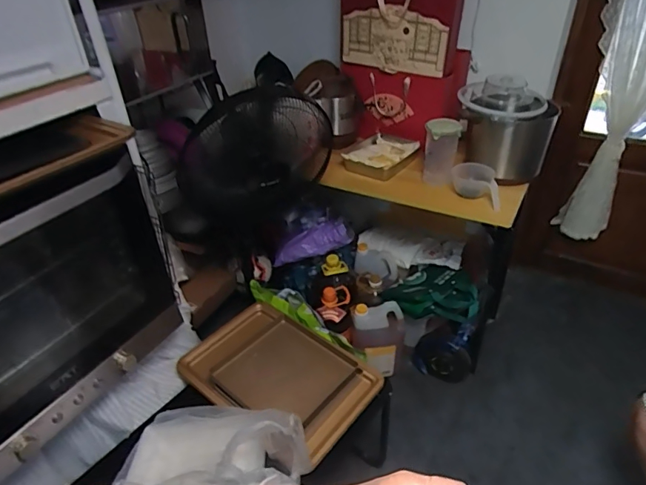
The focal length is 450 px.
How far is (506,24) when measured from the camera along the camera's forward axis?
1.50 metres

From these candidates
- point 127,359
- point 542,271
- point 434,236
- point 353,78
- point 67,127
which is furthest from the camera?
point 542,271

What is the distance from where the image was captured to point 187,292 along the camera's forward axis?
169.8 centimetres

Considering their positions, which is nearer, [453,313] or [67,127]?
[67,127]

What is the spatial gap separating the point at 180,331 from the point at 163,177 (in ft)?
1.64

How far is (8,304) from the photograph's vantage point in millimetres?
1127

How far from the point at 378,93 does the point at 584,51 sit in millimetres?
764

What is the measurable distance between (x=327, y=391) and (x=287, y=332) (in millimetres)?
224

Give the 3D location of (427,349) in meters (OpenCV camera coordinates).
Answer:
(0.393, 0.405, 1.710)

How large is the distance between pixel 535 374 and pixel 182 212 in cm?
152.3

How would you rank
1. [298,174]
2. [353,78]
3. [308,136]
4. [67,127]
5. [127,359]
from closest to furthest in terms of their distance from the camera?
1. [67,127]
2. [127,359]
3. [298,174]
4. [308,136]
5. [353,78]

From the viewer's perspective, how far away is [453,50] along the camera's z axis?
4.697 feet

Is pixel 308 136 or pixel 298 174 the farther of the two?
pixel 308 136

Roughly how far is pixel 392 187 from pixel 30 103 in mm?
1013

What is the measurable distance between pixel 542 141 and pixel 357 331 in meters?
0.89

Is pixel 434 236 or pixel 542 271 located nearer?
pixel 434 236

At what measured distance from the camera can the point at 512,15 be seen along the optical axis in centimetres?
147.5

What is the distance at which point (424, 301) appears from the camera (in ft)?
5.33

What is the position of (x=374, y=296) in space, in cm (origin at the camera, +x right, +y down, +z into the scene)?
(19.9, 20.9, 175.3)

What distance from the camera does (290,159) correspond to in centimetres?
122.0

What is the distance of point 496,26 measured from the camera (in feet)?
4.93

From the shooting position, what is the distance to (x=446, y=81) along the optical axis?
1.47 metres

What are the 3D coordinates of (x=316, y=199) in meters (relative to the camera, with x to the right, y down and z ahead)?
(-0.027, -0.183, 1.901)
